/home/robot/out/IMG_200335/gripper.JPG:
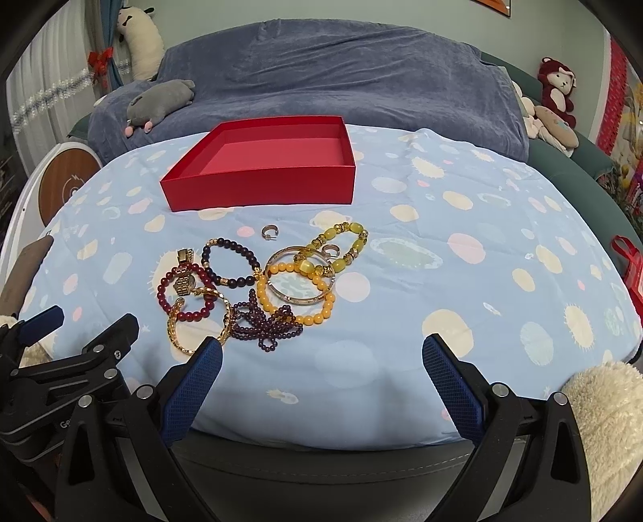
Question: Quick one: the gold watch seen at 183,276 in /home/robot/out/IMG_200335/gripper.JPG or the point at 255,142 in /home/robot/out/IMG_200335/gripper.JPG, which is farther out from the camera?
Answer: point at 255,142 in /home/robot/out/IMG_200335/gripper.JPG

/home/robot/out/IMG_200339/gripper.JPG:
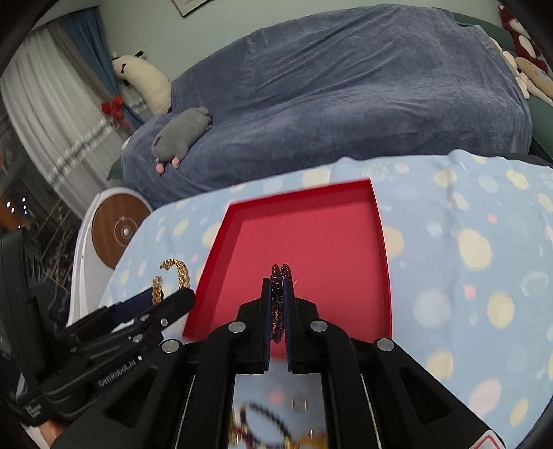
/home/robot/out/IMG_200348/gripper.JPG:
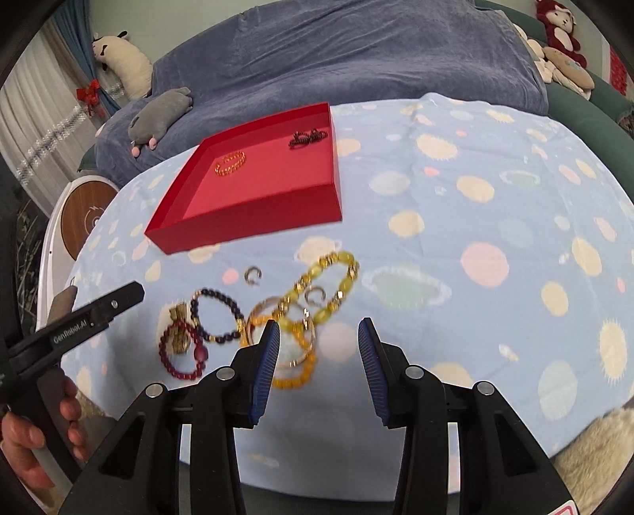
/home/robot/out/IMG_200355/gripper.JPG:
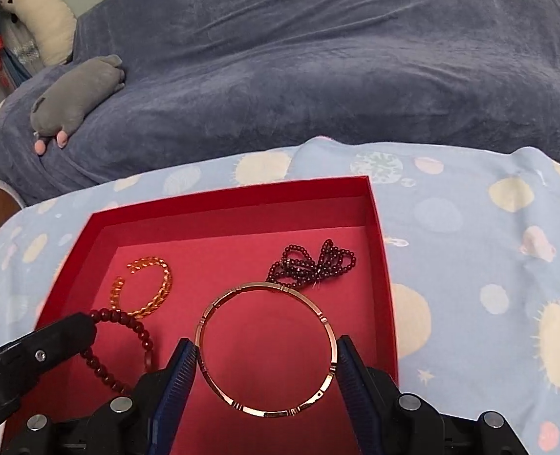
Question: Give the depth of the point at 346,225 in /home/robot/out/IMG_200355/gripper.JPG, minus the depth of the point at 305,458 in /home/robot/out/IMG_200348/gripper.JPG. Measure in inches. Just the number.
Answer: 3.8

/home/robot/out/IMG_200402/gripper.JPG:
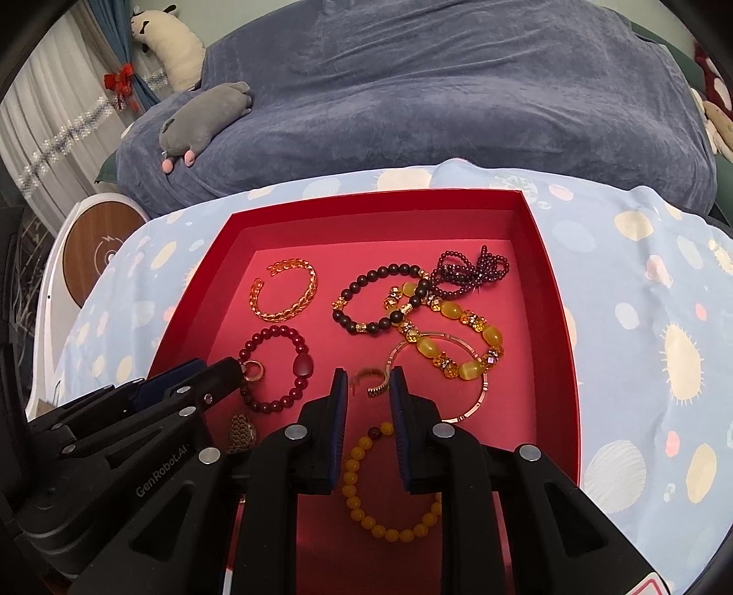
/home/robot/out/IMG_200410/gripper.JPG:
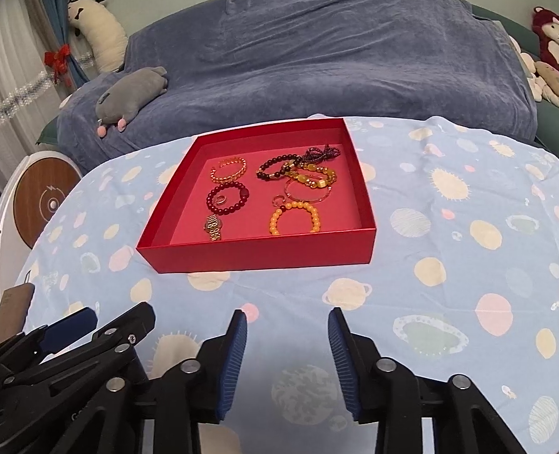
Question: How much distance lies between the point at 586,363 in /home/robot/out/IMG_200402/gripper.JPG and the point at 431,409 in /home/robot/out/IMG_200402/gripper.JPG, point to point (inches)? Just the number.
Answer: 4.9

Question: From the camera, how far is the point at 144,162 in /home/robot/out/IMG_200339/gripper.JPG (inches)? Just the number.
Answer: 40.4

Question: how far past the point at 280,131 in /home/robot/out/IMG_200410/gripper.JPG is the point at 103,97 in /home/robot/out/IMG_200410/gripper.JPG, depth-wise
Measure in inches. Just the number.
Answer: 19.3

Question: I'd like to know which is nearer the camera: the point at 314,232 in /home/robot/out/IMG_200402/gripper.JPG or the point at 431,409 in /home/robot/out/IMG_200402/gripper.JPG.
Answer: point at 431,409 in /home/robot/out/IMG_200402/gripper.JPG

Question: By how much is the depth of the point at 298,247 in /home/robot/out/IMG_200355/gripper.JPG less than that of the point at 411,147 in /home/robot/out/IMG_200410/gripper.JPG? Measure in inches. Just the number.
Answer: 6.4

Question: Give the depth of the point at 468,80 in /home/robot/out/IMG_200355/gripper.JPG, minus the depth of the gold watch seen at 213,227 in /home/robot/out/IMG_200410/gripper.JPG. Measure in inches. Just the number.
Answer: 10.5

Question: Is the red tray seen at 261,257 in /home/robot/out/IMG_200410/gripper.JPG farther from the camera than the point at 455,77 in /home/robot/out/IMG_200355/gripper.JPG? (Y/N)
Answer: N.

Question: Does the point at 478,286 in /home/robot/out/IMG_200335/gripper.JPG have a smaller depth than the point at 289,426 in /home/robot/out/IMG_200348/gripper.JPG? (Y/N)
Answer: N.

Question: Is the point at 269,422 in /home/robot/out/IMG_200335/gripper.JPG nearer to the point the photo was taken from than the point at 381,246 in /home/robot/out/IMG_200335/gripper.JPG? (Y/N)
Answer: Y.

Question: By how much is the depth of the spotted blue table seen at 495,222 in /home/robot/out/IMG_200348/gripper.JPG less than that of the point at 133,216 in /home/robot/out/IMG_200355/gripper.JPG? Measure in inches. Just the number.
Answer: 1.8

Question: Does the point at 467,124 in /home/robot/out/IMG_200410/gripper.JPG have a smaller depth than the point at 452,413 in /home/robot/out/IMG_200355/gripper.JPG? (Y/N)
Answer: N.

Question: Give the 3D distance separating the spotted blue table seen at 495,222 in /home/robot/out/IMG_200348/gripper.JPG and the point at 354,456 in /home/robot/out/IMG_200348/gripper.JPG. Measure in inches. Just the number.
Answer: 9.4

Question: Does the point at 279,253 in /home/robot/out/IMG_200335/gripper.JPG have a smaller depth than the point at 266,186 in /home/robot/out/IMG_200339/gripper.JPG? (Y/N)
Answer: Y.

